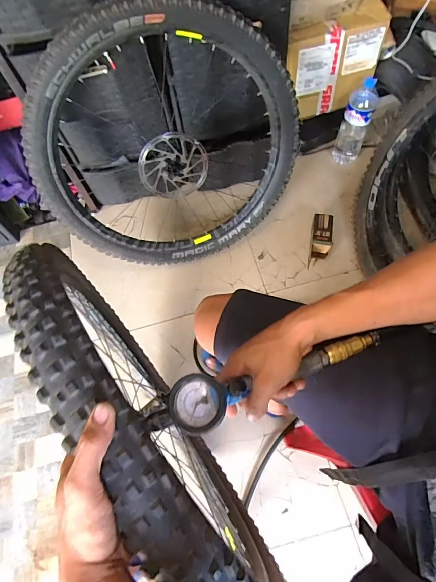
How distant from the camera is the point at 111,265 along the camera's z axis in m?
1.168

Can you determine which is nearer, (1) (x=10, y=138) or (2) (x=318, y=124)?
(1) (x=10, y=138)

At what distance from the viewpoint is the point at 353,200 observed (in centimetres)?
120.2

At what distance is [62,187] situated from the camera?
864 millimetres

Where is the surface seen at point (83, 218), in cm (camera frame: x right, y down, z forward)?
(-37.0, -20.2, 94.4)

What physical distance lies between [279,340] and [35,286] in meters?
0.282

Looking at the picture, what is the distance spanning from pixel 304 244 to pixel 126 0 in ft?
2.706

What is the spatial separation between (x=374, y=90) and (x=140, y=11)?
0.747 meters

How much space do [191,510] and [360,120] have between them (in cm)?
114.8

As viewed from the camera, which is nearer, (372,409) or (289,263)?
(372,409)

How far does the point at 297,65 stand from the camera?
97.2 cm

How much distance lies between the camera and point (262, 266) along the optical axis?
1.138 m

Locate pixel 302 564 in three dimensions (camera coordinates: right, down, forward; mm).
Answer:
(187, 604, 835)

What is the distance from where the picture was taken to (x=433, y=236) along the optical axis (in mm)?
1061

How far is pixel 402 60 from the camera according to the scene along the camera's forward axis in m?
0.994

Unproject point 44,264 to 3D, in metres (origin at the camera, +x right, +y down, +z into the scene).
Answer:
(-0.214, -0.033, 0.425)

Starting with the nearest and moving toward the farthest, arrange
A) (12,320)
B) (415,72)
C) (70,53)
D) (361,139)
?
(12,320) < (70,53) < (415,72) < (361,139)

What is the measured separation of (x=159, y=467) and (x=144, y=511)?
0.033m

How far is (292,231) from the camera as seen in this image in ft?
3.911

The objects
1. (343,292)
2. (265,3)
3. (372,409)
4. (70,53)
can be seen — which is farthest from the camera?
(265,3)

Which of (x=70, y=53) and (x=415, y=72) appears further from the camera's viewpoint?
(x=415, y=72)

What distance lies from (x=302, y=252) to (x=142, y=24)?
0.775 meters

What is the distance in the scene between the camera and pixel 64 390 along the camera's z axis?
31.9 centimetres
